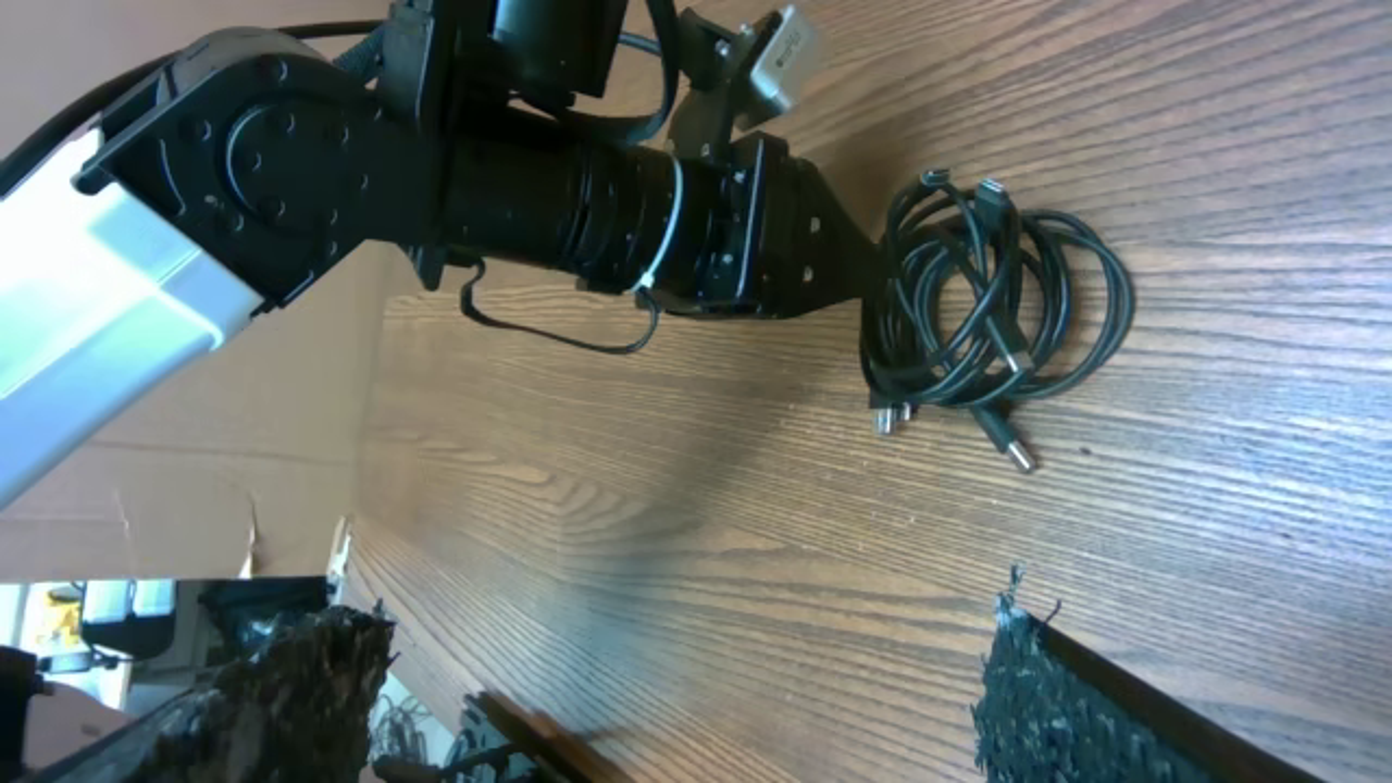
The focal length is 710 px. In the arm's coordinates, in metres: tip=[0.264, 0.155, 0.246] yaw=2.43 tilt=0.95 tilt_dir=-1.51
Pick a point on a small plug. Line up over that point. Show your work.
Small plug: pixel (992, 423)
Going straight down, the gripper lands at: (1155, 569)
Error right in the image ≈ -0.056 m
Error up in the image ≈ 0.063 m
Image right, in the arm's axes = (cos(yaw), sin(yaw)) = (cos(2.43), sin(2.43)) = (-0.757, 0.653)
Image up, in the arm's axes = (-sin(yaw), cos(yaw)) = (-0.653, -0.757)
Move = error right × image right + error up × image up = -0.056 × (-0.757, 0.653) + 0.063 × (-0.653, -0.757) = (0.001, -0.084) m
New position = tip + move = (0.264, 0.155) + (0.001, -0.084) = (0.265, 0.071) m
Distance to move = √(0.001² + (-0.084)²) = 0.084 m
Lined up before moving (within 0.02 m)? 0.084 ≥ 0.02, so no
